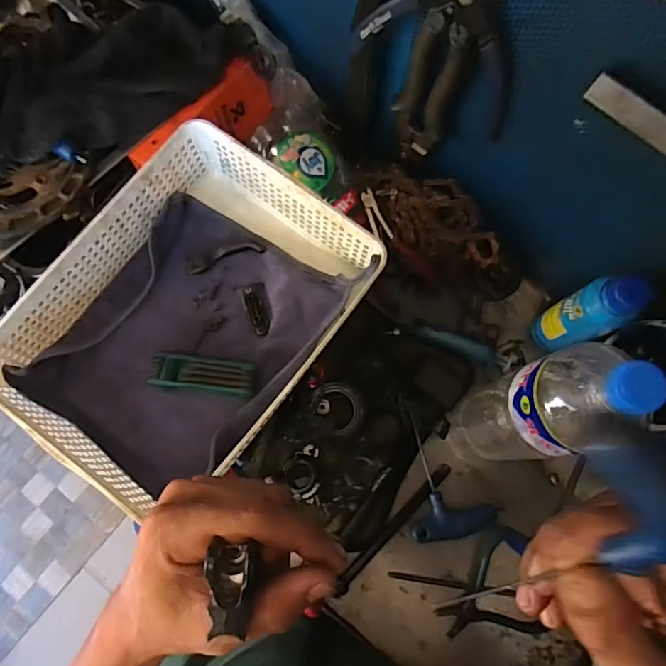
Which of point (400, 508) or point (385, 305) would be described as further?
point (385, 305)

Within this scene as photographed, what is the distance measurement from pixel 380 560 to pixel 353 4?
0.520m

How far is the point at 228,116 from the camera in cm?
56.5

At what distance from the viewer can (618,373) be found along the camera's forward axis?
0.292m

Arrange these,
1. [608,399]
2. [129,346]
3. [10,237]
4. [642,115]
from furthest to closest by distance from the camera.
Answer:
[129,346]
[10,237]
[642,115]
[608,399]

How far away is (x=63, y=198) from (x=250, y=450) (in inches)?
12.14

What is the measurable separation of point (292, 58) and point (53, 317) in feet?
1.209

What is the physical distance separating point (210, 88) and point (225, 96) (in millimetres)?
18

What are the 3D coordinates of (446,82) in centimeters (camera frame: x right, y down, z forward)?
(9.4, -20.6, 42.9)

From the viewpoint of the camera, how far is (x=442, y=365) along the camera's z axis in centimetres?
54.6

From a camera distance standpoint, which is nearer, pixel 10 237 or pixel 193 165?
pixel 10 237

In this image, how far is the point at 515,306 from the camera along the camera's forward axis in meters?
0.590

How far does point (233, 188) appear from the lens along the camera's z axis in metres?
0.566

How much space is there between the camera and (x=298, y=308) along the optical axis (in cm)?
51.8

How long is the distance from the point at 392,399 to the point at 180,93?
1.279ft

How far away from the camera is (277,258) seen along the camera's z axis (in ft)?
1.762

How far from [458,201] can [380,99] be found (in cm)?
13.3

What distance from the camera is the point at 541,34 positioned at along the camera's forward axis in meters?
0.362

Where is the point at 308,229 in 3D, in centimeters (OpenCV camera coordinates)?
(-2.7, -10.9, 54.1)

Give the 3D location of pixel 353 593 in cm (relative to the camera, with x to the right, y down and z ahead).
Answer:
(2.1, 26.6, 49.4)

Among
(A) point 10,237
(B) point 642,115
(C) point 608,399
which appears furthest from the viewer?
(A) point 10,237

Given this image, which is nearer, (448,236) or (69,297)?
(69,297)

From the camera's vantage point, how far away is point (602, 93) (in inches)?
13.52
